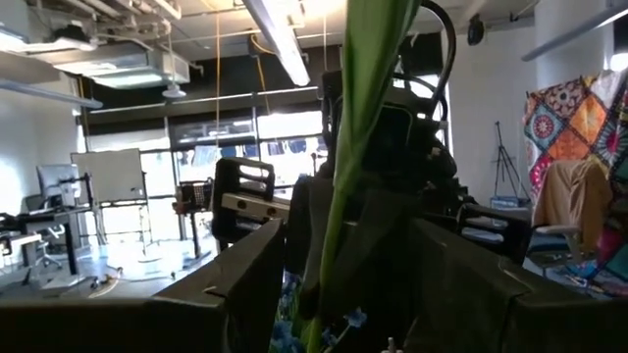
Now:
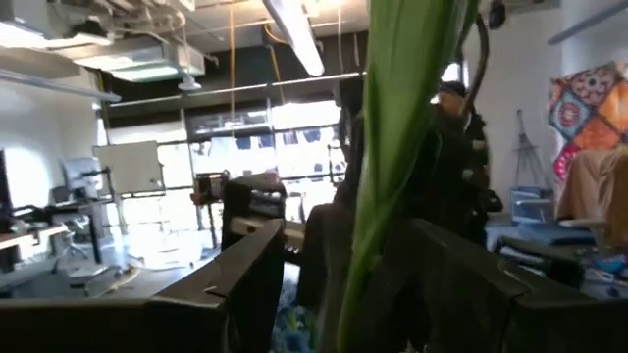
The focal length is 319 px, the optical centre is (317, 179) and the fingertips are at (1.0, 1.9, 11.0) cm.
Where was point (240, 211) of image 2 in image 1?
[229, 191]
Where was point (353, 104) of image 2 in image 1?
[334, 94]
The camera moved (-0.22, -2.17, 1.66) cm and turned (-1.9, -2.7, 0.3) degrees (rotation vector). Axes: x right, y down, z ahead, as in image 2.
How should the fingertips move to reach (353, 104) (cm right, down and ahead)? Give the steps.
In image 1: (334, 94)
Lens distortion: small
Without the rotation = (334, 94) rotated by (1.9, 2.7, -0.3) degrees = (349, 82)
Parallax in y = 82 - 104 = -22 px
Pixels from centre = 82 - 179 = -97 px
Depth = (focal length * move down - pixels from centre * move ahead) / parallax = (319 * (-2.17) - (-97) * 1.66) / (-22) = (-692.23 - (-161.02)) / (-22) = -531.21 / (-22) = 24.1 cm
Right of the camera = (x - centre x) * depth / focal length = (353 - 317) * 24.1 / 319 = 2.7 cm
Down from the camera = (y - centre y) * depth / focal length = (104 - 179) * 24.1 / 319 = -5.7 cm
Offset = (right, down, depth) - fingertips = (2.7, -5.7, 24.1) - (1.0, 1.9, 11.0) = (1.7, -7.6, 13.1) cm
Between the fingers? no
